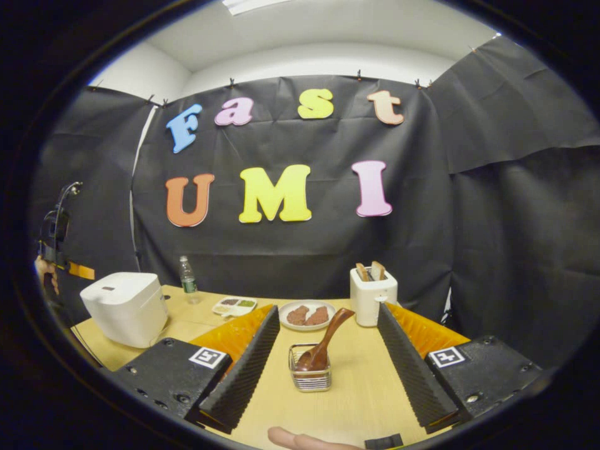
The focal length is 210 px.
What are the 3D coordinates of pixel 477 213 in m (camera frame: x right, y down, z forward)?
(0.790, -0.066, 0.636)

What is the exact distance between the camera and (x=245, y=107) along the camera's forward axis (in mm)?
955

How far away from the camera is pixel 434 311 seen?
2.725ft

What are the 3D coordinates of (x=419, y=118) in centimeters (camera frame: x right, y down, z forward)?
(65.2, -70.3, 83.6)

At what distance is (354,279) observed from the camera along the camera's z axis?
0.605 metres

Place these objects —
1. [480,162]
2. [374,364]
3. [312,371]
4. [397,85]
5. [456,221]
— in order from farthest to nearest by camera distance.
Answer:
[397,85] → [456,221] → [480,162] → [374,364] → [312,371]

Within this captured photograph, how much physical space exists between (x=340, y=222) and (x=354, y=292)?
420 mm

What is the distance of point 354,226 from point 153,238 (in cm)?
112.6

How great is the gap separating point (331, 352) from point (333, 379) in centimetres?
11.3

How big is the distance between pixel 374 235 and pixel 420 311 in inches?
22.47

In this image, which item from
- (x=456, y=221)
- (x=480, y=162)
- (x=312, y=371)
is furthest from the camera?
(x=456, y=221)

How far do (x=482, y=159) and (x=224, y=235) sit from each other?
4.351ft

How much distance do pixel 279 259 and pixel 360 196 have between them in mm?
516

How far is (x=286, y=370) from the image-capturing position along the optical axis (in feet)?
1.133

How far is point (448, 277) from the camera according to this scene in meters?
0.805

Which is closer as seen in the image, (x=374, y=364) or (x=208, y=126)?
(x=374, y=364)

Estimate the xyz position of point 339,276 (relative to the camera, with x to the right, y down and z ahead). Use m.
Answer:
(0.182, 0.279, 0.915)

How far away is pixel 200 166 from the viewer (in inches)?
38.43

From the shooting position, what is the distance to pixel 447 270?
80.8 cm

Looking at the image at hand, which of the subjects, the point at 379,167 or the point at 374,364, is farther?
the point at 379,167

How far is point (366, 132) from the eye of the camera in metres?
0.911

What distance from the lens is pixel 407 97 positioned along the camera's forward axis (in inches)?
34.34
